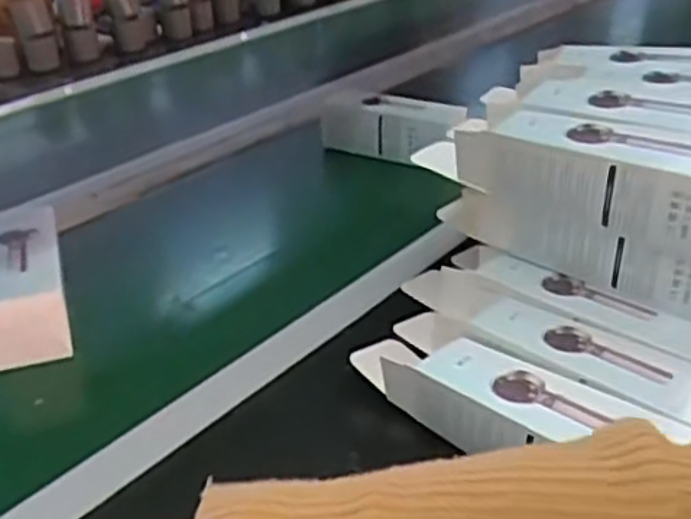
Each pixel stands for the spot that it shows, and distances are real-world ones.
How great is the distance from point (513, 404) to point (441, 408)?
1.91 inches

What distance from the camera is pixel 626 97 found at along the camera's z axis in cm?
61.7

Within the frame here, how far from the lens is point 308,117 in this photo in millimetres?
1011

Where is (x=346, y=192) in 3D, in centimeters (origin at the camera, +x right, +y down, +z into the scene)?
(0.1, -8.0, 99.6)

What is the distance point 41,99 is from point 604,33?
1.40 meters

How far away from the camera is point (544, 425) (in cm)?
46.7

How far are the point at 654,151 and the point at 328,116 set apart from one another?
1.690 ft

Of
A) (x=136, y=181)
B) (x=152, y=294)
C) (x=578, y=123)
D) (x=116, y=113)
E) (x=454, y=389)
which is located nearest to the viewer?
(x=454, y=389)

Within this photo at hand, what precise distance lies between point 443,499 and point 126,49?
4.206ft

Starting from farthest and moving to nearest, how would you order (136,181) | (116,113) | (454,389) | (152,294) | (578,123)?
(116,113) → (152,294) → (136,181) → (578,123) → (454,389)

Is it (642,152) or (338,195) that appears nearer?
(642,152)

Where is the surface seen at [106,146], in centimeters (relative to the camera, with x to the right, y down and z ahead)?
(-41.4, -19.5, 141.1)

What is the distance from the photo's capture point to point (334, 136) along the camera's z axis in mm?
964

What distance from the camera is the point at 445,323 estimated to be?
0.55 meters

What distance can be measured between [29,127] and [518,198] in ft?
3.24

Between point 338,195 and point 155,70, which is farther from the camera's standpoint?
point 155,70

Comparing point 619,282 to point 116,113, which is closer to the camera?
point 619,282

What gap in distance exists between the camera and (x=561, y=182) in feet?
1.79

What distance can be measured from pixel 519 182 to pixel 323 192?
1.519 feet

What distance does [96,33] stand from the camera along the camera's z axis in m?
1.39

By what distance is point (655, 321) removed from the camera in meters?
0.56

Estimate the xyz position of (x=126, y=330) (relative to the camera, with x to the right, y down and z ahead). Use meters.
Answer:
(-0.301, 0.097, 1.126)

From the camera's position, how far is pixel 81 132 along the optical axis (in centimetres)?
137.4
